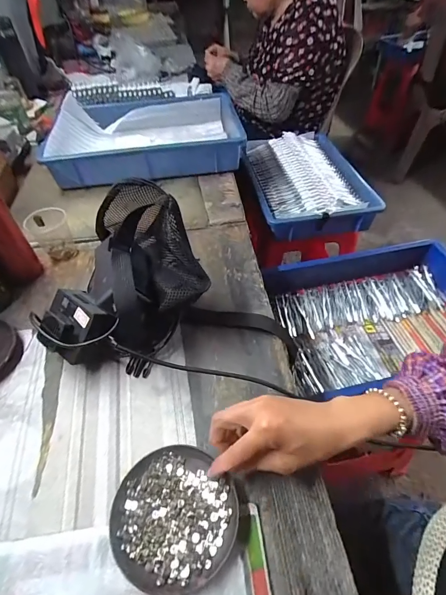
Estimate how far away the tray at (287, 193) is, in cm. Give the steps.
Opposite edges: (258, 201), (383, 201)
Real size ~ 35.3 cm
Apparent size = 383 - 258 = 125 px
Focal length ~ 320 px
Depth = focal length * real size / apparent size = 320 * 35.3 / 125 = 90.4 cm
